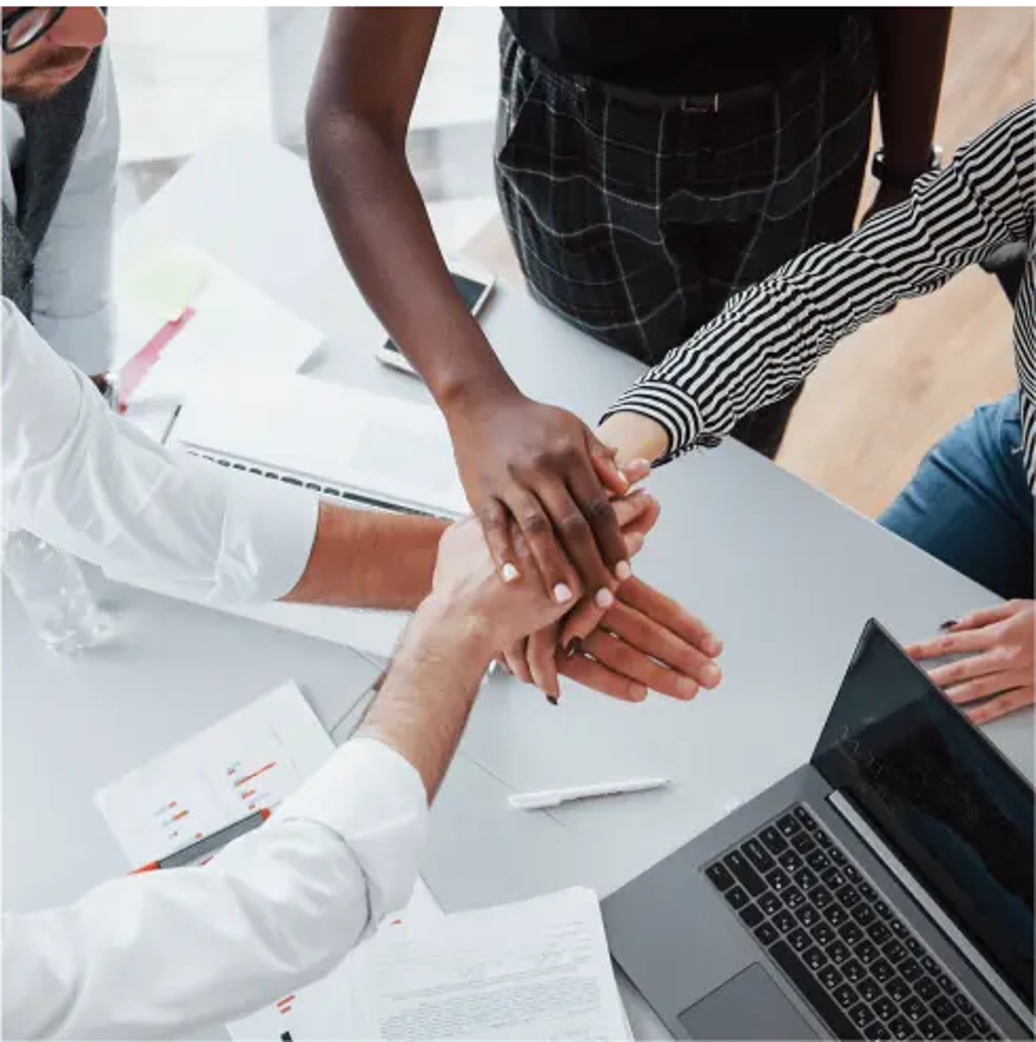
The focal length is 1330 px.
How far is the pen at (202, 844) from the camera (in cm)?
123.2
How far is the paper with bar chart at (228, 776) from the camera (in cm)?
126.7
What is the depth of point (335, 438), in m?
1.422
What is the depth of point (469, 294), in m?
1.565
